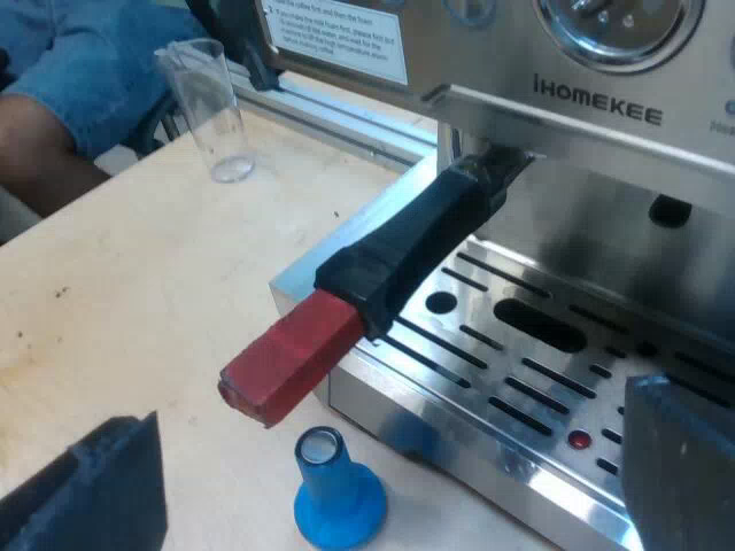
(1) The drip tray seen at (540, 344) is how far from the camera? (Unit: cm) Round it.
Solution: approx. 39 cm
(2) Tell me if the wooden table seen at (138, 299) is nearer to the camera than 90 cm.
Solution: yes
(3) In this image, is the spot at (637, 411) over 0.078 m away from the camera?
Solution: yes
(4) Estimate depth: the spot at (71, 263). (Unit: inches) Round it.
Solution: approx. 23 in
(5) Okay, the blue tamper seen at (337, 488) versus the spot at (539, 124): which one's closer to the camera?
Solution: the spot at (539, 124)
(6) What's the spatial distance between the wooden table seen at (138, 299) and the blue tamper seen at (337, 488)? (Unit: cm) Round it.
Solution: approx. 27 cm
